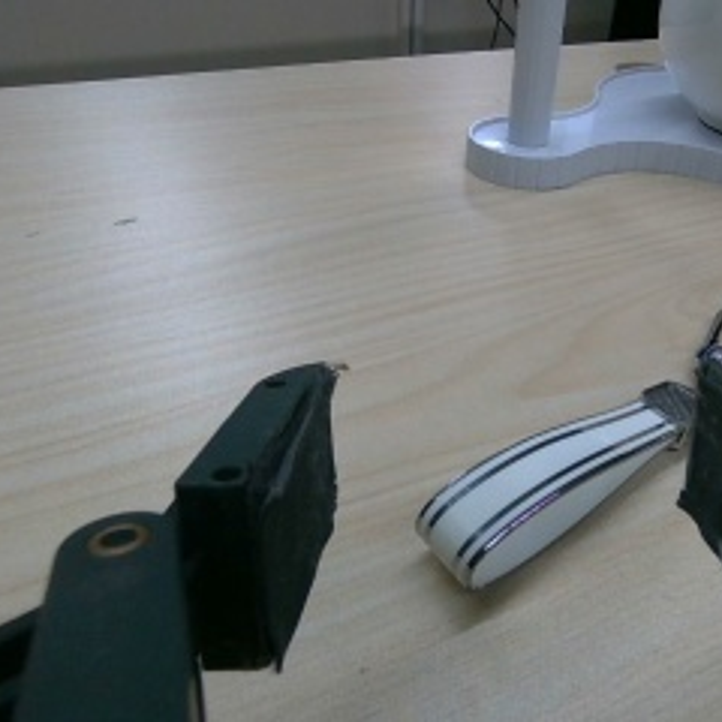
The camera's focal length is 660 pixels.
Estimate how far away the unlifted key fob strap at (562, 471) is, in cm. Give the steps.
Physical size ≈ 2.1 cm
Edges: (539, 435), (588, 511)
Size in the image = √((588 - 539)² + (511 - 435)²) = 90 px
Depth = focal length × physical size / size in the image = 660 × 2.1 / 90 = 15.4 cm
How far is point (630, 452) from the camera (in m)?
0.16
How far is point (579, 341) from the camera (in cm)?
21.3
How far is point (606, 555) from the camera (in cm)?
15.2
